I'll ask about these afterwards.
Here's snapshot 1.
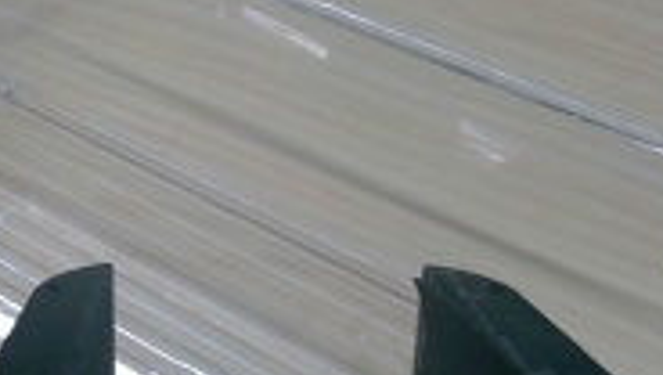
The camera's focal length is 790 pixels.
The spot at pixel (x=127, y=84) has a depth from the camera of 27.4 centimeters.
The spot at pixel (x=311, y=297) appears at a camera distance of 22.6 centimeters.
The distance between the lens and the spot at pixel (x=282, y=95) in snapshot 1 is 28.3 centimeters.
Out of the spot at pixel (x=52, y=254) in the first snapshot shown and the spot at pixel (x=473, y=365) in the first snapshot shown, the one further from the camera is the spot at pixel (x=52, y=254) in the first snapshot shown.
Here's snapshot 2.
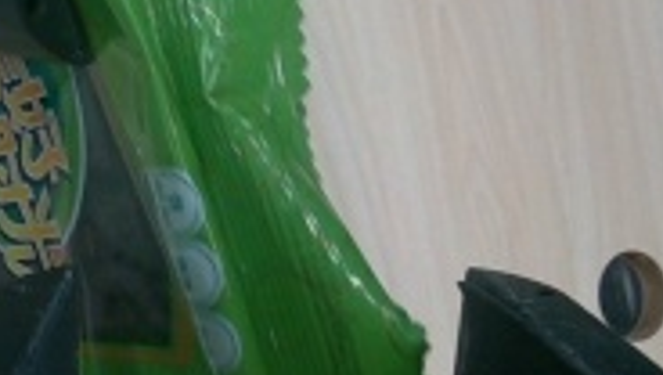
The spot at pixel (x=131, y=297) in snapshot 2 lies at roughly 11.9 centimeters from the camera.
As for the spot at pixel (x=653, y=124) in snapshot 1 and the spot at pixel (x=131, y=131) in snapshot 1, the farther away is the spot at pixel (x=653, y=124) in snapshot 1.
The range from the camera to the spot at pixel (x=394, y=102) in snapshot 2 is 40.6 centimeters.
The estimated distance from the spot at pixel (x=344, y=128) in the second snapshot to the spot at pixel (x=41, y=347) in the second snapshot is 32.1 centimeters.
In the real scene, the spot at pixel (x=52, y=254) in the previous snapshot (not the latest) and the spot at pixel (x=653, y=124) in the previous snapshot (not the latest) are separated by 21.3 centimeters, point to point.
